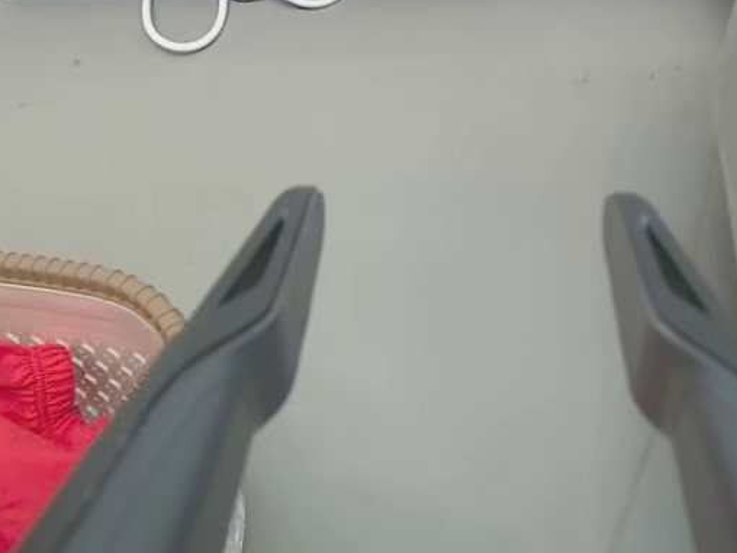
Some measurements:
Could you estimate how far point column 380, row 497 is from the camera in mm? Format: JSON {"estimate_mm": 393}
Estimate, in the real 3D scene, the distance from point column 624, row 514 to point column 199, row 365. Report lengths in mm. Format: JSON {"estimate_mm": 340}
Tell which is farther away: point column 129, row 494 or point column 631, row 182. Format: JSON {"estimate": "point column 631, row 182"}
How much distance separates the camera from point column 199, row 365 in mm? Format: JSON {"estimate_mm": 81}
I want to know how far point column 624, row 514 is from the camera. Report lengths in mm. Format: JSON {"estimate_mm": 366}
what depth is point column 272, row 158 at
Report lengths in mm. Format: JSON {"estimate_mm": 530}
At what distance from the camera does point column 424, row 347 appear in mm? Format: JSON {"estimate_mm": 433}
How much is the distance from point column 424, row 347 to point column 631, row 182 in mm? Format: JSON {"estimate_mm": 186}
